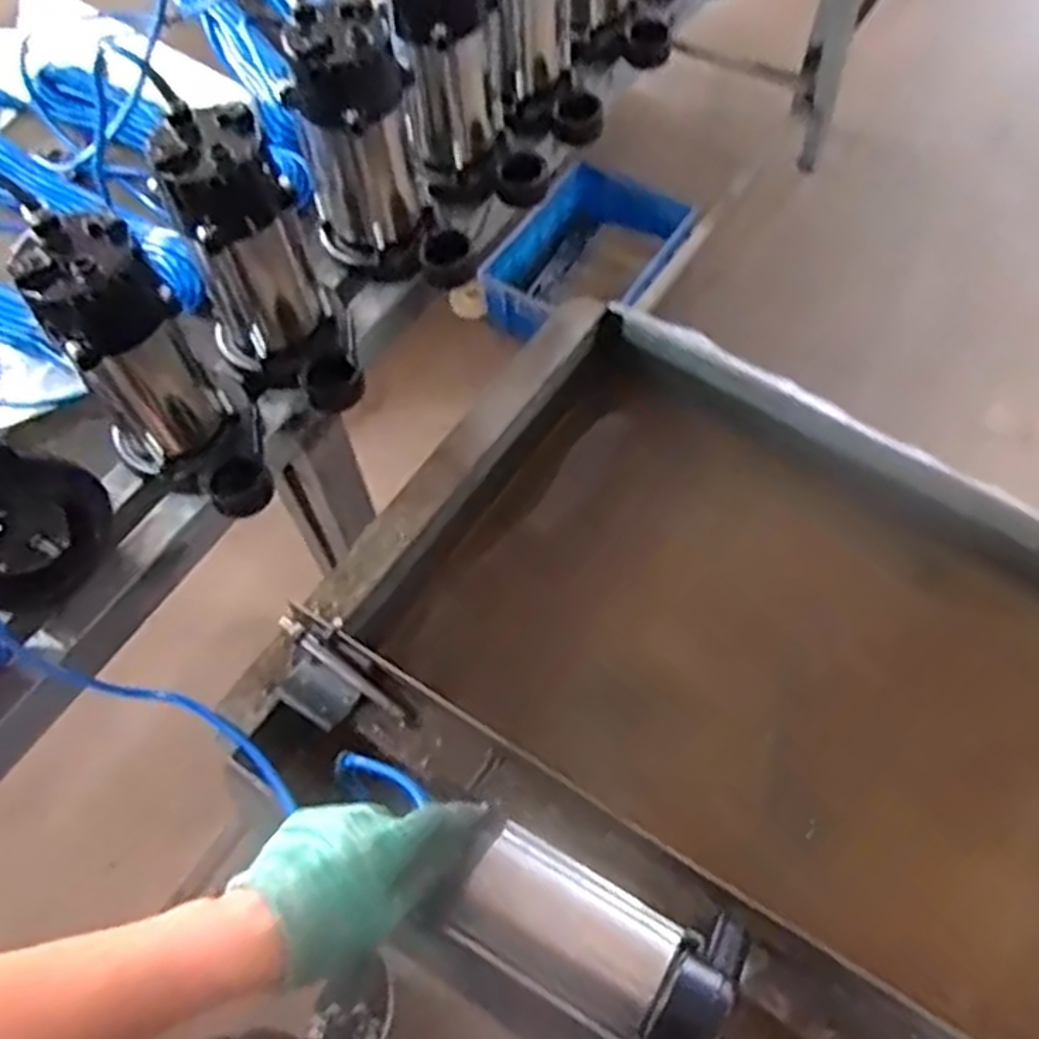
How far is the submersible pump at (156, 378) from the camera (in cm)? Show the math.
Endpoints: (24, 204), (244, 518)
Physical span ~ 30.7 cm
Span in the image = sqrt((244 - 24)**2 + (518 - 204)**2) = 383 px
Focal length ~ 930 px
Distance from the camera = focal length * physical span / span in the image = 930 * 30.7 / 383 = 74.5 cm
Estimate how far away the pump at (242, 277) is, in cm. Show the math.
Endpoints: (200, 107), (317, 412)
Physical span ~ 27.8 cm
Span in the image = sqrt((317 - 200)**2 + (412 - 107)**2) = 327 px
Distance from the camera = focal length * physical span / span in the image = 930 * 27.8 / 327 = 79.1 cm
